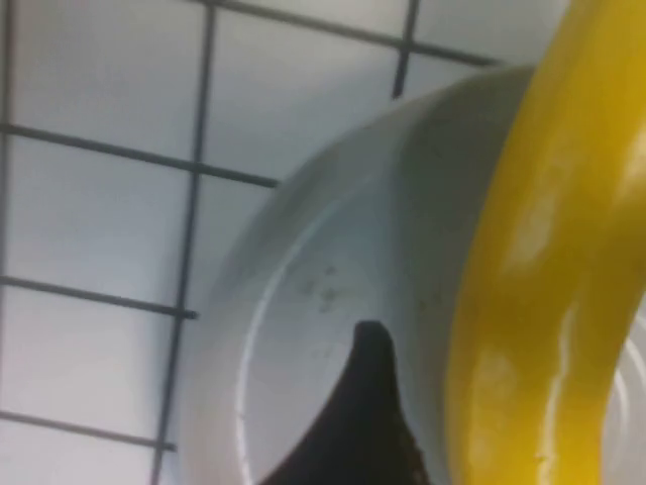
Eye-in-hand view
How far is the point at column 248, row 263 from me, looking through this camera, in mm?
~159 mm
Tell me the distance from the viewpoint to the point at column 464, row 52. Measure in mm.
~161 mm
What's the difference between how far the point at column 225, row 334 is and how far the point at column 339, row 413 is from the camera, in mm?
~80 mm
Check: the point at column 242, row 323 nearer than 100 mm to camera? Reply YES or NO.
NO
